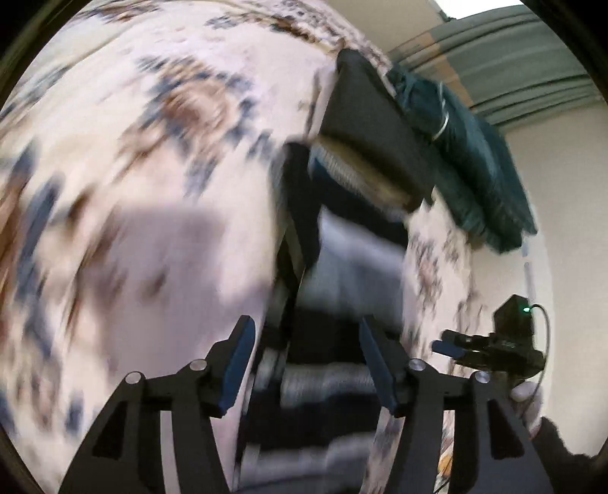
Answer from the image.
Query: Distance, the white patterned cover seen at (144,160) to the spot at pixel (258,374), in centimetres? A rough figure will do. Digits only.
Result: 22
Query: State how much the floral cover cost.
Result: Can't tell from the photo.
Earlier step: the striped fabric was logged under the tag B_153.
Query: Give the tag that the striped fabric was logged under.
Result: B_153
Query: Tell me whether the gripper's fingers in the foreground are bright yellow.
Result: No, the gripper's fingers are black and dark blue.
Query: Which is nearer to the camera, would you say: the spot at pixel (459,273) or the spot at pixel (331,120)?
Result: spot at pixel (331,120)
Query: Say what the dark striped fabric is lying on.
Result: The dark striped fabric is lying on a pale cover with a floral pattern.
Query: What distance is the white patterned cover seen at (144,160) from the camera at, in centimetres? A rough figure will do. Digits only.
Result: 15
